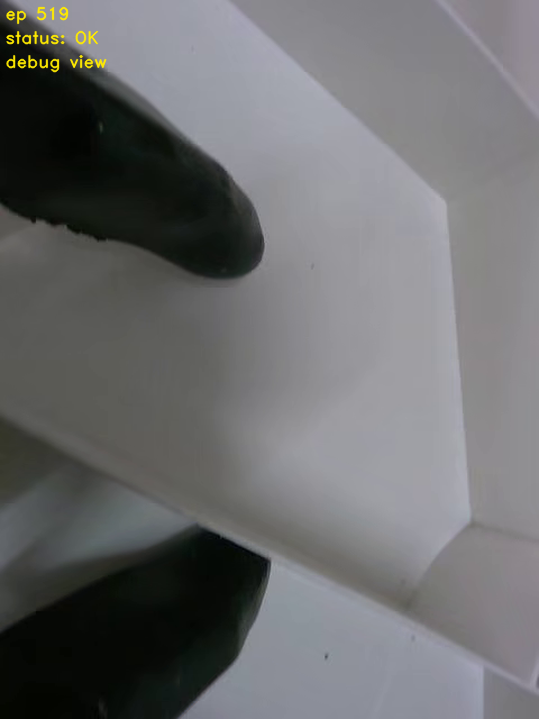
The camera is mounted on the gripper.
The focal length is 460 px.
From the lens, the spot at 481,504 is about 5.8 in away.
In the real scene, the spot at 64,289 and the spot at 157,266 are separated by 0.8 in, point to point.
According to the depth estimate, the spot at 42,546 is 3.1 in from the camera.
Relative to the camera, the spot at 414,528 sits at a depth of 5.4 in.
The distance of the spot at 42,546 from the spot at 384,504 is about 3.6 in.
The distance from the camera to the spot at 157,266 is 3.9 in.
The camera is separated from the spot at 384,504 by 5.2 in.
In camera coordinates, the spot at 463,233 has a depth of 7.0 in.
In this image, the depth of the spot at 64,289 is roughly 3.4 in.
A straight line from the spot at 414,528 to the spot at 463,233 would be 4.4 in long.
